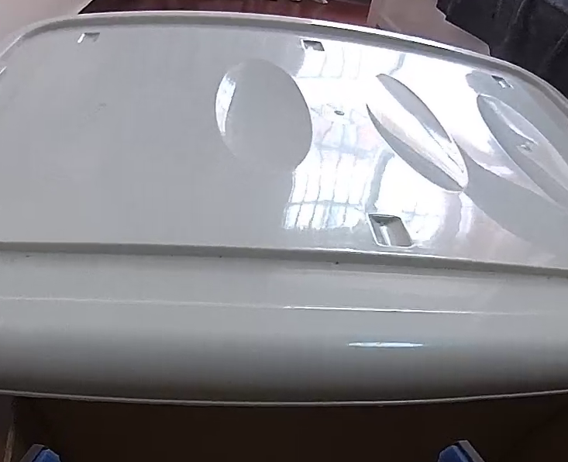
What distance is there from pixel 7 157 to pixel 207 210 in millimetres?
140

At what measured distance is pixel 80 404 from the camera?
9.05 inches

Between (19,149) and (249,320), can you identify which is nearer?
(249,320)

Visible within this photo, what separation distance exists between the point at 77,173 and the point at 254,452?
0.681 feet

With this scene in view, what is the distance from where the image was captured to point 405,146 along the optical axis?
336mm

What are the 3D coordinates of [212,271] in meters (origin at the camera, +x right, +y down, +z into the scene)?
(-0.032, 0.018, 0.215)

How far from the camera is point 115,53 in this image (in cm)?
40.3

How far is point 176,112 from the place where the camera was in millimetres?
325

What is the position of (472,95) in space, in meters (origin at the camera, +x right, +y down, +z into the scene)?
(0.189, -0.143, 0.445)

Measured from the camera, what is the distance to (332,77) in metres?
0.408

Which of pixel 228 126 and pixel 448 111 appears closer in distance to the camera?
pixel 228 126

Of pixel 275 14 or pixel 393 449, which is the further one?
pixel 275 14

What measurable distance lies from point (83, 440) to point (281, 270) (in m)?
0.173

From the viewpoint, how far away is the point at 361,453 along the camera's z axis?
301 millimetres

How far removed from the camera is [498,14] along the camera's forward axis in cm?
67.5

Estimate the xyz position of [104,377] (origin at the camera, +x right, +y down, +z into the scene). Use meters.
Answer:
(-0.070, 0.056, 0.170)

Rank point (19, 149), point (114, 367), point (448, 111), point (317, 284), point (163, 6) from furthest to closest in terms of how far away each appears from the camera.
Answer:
1. point (163, 6)
2. point (448, 111)
3. point (19, 149)
4. point (317, 284)
5. point (114, 367)

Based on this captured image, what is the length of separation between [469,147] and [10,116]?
13.70 inches

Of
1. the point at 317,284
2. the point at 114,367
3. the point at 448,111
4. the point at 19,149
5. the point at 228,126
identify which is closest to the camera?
the point at 114,367

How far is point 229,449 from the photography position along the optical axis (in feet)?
0.922

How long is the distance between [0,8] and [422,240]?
1.031 metres

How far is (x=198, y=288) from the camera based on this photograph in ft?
0.676

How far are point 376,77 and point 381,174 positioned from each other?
17.0cm
